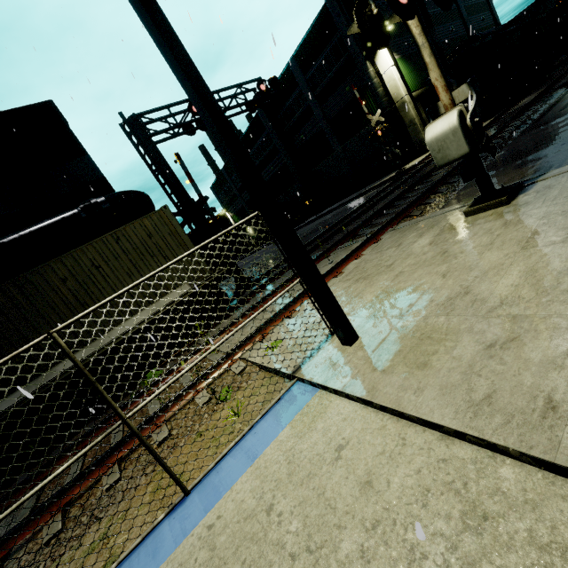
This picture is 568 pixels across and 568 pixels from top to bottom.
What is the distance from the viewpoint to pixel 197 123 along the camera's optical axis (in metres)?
14.5

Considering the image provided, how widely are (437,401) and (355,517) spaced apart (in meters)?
0.97

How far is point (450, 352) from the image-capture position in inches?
97.7

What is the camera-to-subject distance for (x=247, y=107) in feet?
52.6

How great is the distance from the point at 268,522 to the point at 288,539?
253mm

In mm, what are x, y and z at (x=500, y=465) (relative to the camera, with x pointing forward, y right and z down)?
(1635, 1244, 1045)

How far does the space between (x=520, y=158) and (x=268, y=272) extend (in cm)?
937

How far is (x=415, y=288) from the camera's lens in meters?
3.88

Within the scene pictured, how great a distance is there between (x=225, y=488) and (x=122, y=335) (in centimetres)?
664

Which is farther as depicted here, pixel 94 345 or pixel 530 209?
pixel 94 345

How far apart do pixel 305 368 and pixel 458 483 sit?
6.92 feet

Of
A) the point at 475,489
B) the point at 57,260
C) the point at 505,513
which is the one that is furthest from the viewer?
the point at 57,260

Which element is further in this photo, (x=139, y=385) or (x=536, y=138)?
(x=536, y=138)

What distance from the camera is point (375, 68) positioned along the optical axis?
23922 millimetres

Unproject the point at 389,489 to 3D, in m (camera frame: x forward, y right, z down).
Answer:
(1.86, 0.69, 1.35)

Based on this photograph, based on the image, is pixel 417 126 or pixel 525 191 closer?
pixel 525 191

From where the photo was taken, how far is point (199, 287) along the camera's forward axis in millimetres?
9156

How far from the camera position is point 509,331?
232 cm

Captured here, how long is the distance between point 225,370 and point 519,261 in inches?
185

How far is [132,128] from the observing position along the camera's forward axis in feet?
39.0

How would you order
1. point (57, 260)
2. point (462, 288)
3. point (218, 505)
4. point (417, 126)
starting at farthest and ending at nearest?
point (417, 126) → point (57, 260) → point (462, 288) → point (218, 505)

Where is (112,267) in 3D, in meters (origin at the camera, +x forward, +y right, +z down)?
(8.23, -4.98, -0.48)

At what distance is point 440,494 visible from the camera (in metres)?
1.67
